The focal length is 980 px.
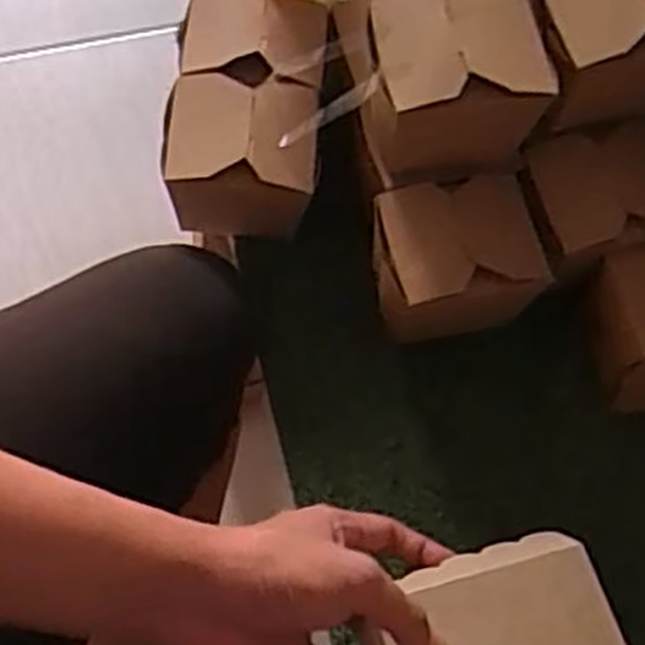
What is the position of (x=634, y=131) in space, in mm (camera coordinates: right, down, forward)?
(209, -128, 672)

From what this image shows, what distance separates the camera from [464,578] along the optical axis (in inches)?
20.62

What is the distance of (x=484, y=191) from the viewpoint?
644mm

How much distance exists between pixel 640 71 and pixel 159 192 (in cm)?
71.4

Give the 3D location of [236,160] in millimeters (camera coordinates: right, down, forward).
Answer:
(-55, -103, 627)

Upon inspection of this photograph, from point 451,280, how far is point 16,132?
84.9 centimetres

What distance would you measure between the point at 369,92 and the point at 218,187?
0.116 meters

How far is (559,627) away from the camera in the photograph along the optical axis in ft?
1.693

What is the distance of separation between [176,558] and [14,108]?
1.001 m

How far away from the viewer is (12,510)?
1.321 feet

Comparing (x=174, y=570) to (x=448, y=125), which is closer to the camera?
(x=174, y=570)

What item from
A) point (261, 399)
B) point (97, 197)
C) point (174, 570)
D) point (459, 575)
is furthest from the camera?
point (97, 197)

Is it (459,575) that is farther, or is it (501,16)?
(501,16)

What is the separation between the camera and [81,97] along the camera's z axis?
4.262 feet

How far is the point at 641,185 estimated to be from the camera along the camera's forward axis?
0.648m

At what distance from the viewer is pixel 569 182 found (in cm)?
64.0

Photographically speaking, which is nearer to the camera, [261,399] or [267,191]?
[267,191]

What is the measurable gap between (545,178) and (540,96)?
7.4 cm

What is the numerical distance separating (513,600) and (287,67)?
1.186 ft

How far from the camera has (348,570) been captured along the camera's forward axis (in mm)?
460

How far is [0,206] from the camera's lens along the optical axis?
1220mm

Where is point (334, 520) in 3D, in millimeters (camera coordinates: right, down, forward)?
(6, 105, 515)

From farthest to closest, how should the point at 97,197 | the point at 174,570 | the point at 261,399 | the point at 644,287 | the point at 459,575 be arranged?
1. the point at 97,197
2. the point at 261,399
3. the point at 644,287
4. the point at 459,575
5. the point at 174,570
